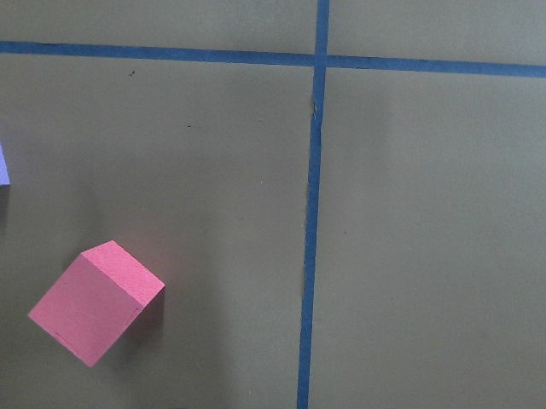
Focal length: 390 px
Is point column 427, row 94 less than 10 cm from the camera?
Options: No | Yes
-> No
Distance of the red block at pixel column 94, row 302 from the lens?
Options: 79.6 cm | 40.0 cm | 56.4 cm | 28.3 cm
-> 28.3 cm
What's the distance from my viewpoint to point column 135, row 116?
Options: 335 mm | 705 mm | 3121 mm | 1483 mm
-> 335 mm
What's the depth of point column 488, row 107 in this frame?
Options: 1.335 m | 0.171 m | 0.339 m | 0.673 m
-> 0.339 m
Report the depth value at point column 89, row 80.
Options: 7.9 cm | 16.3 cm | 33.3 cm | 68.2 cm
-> 33.3 cm
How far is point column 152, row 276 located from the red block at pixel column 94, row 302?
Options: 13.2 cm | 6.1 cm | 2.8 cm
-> 6.1 cm
